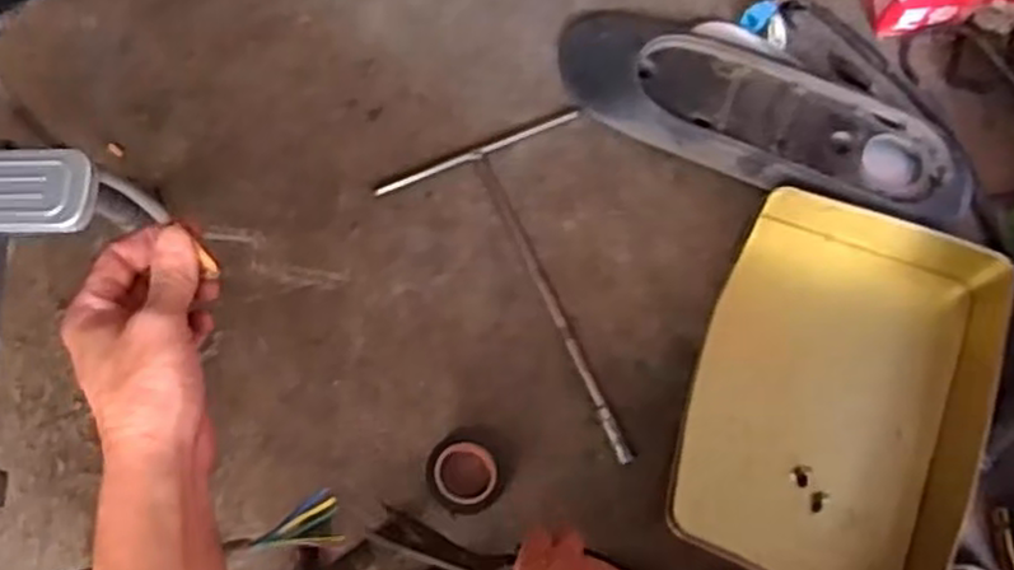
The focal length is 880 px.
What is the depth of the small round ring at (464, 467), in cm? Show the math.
Edge pixels: (464, 429), (464, 515)
Physical span ≈ 6.9 cm
Span in pixels = 515 − 429 = 86 px
Depth = focal length × physical span ÷ span in pixels = 880 × 6.9 ÷ 86 = 70.6 cm
